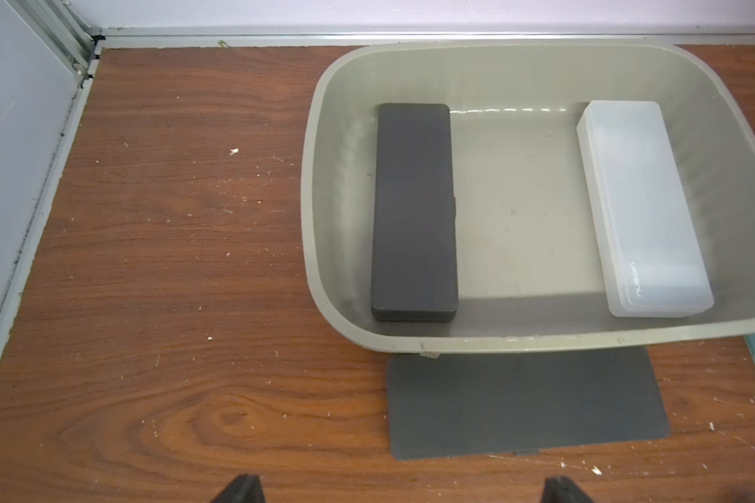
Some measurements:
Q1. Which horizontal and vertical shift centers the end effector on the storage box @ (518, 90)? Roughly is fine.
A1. 12 centimetres right and 9 centimetres up

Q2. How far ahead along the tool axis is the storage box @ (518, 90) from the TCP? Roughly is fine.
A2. about 32 centimetres

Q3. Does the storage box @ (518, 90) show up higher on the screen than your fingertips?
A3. yes

